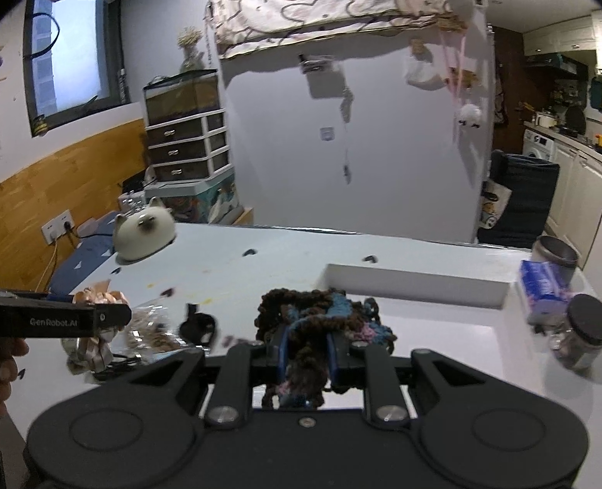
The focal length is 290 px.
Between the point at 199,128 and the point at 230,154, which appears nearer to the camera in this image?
the point at 199,128

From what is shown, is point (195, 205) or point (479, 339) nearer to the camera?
point (479, 339)

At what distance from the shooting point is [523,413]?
1.64 inches

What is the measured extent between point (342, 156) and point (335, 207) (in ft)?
0.794

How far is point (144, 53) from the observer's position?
1119mm

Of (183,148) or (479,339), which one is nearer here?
(479,339)

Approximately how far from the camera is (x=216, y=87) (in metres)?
1.135

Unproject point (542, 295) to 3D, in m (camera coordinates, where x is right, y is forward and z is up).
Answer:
(0.379, 0.328, -0.074)

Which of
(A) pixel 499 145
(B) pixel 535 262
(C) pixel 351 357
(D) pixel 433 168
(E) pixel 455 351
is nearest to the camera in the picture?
(C) pixel 351 357

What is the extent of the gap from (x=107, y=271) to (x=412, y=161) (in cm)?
113.3

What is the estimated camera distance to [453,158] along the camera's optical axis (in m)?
1.011

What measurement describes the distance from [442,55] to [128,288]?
124.0 cm

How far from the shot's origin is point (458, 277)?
405 mm

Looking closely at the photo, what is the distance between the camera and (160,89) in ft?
3.410

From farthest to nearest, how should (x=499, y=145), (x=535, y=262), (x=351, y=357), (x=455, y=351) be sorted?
(x=499, y=145) > (x=535, y=262) > (x=455, y=351) > (x=351, y=357)

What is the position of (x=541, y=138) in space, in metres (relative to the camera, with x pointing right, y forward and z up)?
(2.180, 1.798, 1.018)

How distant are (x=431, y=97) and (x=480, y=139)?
0.849 feet

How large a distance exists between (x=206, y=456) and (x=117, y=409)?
0.026 m

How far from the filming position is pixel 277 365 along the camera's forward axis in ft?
0.290

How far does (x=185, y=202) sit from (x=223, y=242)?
0.588 metres

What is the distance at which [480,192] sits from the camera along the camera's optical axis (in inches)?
41.02

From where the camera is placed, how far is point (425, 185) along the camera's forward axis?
1112 mm

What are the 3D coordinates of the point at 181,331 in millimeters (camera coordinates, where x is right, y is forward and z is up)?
(-180, 389, -127)
